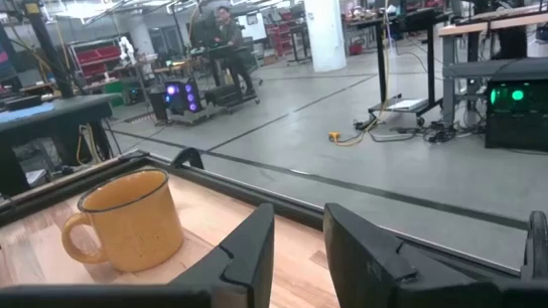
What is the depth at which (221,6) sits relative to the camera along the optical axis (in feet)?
16.281

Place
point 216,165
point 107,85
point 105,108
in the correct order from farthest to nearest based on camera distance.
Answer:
point 107,85 > point 216,165 > point 105,108

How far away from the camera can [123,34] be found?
4.816 metres

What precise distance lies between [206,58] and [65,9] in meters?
1.971

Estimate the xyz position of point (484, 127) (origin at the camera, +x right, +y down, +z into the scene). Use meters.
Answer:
(1.693, -0.214, 2.656)

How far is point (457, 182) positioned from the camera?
2037 millimetres

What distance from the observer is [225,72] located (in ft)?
17.668

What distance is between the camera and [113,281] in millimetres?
388

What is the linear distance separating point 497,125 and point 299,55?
438.4cm

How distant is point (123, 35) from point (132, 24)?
0.217 metres

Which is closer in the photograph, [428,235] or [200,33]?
[428,235]

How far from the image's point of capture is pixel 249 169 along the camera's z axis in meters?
2.942

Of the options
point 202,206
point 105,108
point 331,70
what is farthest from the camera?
point 331,70

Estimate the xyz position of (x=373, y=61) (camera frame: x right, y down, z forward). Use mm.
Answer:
(1737, -1615, 5785)

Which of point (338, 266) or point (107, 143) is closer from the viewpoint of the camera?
point (338, 266)

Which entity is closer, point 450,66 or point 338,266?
point 338,266

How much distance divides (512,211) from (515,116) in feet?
2.860

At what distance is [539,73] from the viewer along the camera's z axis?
6.672 ft

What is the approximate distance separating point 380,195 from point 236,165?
4.712 feet

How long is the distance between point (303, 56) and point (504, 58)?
158.34 inches

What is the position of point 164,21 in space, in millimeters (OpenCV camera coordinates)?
(-1693, -2046, 5020)

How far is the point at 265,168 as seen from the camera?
287.6 cm

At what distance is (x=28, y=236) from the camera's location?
1.792 ft
